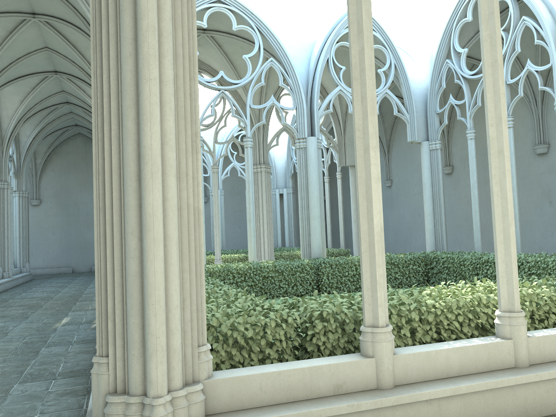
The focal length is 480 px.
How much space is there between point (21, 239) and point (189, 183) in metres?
21.5

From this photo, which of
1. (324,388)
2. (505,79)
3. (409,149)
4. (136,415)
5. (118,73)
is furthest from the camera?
(409,149)

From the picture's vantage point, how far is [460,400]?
11.8ft

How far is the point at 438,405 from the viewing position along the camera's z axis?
139 inches

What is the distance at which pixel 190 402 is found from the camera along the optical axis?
3.03m

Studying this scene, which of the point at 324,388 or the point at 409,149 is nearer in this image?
the point at 324,388

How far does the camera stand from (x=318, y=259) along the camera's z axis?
11891 millimetres

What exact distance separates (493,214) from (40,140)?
22961 millimetres

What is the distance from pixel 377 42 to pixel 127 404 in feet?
43.8

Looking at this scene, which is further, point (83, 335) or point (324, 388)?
point (83, 335)

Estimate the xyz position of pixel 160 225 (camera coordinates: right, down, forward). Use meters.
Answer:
(-0.72, 0.10, 2.97)

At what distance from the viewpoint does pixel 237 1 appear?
40.2 feet

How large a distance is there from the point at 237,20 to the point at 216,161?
16.7 feet

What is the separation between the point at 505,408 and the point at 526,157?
46.5 feet

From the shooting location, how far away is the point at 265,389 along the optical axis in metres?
3.31

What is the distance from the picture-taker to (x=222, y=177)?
25.4m

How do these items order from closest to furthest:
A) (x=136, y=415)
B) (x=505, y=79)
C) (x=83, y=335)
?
(x=136, y=415) < (x=83, y=335) < (x=505, y=79)

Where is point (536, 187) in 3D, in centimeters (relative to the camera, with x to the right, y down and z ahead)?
(835, -69, 1558)

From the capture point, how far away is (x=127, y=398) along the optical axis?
115 inches

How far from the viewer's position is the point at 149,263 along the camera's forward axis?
2.92 metres

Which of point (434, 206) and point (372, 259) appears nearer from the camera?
point (372, 259)

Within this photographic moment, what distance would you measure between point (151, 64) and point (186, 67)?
0.34 meters

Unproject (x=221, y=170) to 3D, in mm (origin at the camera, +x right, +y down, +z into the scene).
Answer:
(-2986, -2014, 25339)
